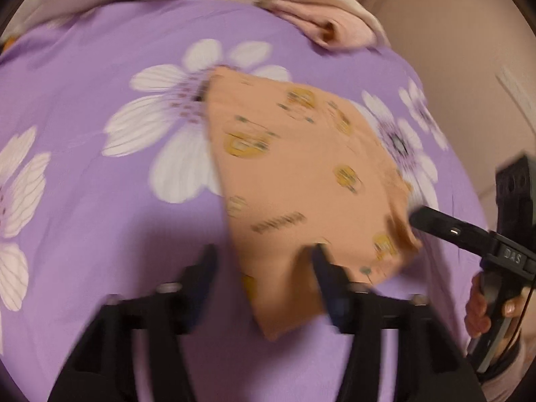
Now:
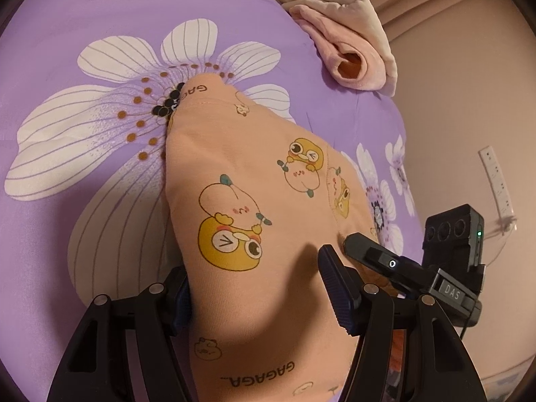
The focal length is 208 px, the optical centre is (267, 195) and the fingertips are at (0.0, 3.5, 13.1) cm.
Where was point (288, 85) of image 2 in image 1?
[284, 63]
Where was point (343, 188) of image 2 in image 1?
[341, 115]
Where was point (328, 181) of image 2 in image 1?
[324, 111]
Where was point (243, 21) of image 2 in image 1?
[234, 30]
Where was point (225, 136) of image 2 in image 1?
[239, 96]
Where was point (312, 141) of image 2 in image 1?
[303, 88]
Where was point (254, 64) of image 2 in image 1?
[253, 56]
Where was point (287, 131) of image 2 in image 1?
[283, 87]
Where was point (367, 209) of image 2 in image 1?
[372, 131]
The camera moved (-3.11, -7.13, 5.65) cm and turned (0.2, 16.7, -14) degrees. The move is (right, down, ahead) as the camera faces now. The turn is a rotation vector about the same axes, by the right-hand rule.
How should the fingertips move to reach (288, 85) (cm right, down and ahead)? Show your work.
Match in image 1: (284, 63)
Lens distortion: too large to triangulate
Depth ≈ 22.2 cm
Right of the camera ≈ 2.5 cm
Down from the camera ≈ -13.1 cm
From the fingertips = (right, down, depth) - fingertips = (2.5, -13.1, 22.2) - (0.0, 3.5, 13.1) = (2.5, -16.6, 9.1) cm
If I closed now, would that point be between the fingertips? no
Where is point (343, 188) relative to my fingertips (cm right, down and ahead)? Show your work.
Match in image 1: (341, 115)
Lens distortion: too large to triangulate
Depth ≈ 18.6 cm
Right of the camera ≈ 7.1 cm
Down from the camera ≈ -0.7 cm
From the fingertips = (right, down, depth) - fingertips = (7.1, -0.7, 18.6) - (0.0, 3.5, 13.1) = (7.1, -4.2, 5.5) cm
If I closed now, would that point be between the fingertips? no
